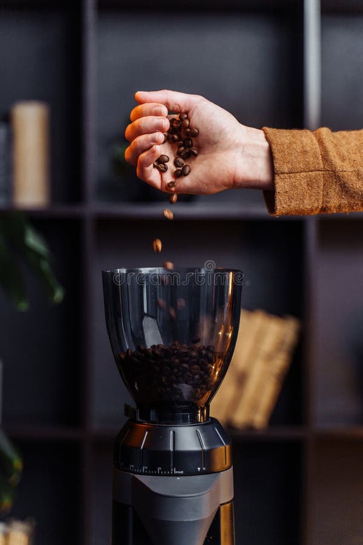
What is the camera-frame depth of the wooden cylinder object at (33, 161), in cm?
195.4
